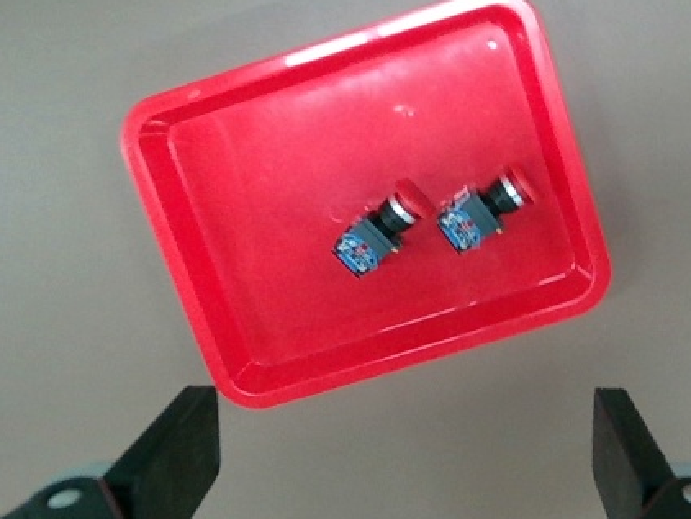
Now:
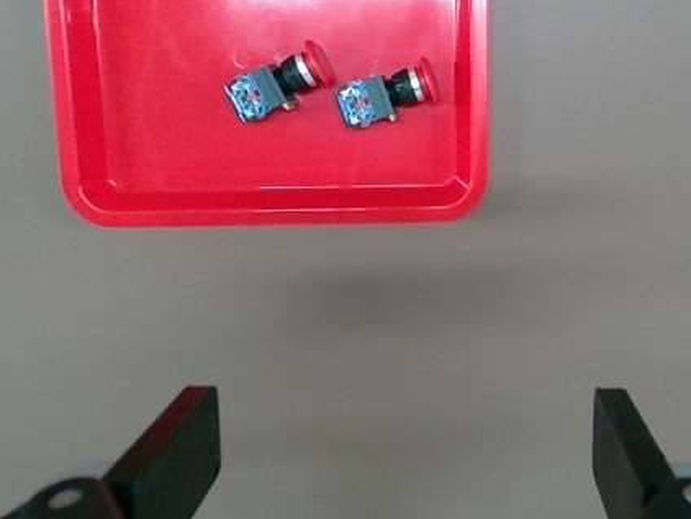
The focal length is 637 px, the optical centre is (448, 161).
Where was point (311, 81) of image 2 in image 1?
[411, 219]
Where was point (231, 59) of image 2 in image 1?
[328, 217]
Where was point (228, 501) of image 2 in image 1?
out of view
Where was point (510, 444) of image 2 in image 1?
out of view
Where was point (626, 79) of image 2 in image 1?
out of view
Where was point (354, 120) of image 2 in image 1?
[463, 244]
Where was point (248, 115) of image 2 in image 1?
[361, 269]
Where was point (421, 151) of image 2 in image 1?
[535, 250]
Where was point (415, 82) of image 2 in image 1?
[511, 190]
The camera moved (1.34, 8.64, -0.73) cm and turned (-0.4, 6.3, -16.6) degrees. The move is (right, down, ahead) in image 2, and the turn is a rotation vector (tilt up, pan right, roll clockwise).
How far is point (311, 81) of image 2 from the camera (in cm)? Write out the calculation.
Same point in image 1: (411, 219)
Lens distortion: small
Without the rotation = (411, 219) rotated by (0.4, -6.3, 16.6) degrees = (326, 192)
Parallax in y = 192 - 81 = 111 px
Pixels from centre = 192 - 161 = 31 px
Depth = (focal length * move down - pixels from centre * move ahead) / parallax = (637 * 8.64 - 31 * (-0.73)) / 111 = (5503.68 - (-22.63)) / 111 = 5526.31 / 111 = 49.8 cm
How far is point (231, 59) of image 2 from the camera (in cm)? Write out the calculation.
Same point in image 1: (328, 217)
Lens distortion: small
Without the rotation = (328, 217) rotated by (0.4, -6.3, 16.6) degrees = (244, 166)
Parallax in y = 166 - 59 = 107 px
Pixels from centre = 166 - 161 = 5 px
Depth = (focal length * move down - pixels from centre * move ahead) / parallax = (637 * 8.64 - 5 * (-0.73)) / 107 = (5503.68 - (-3.65)) / 107 = 5507.33 / 107 = 51.5 cm
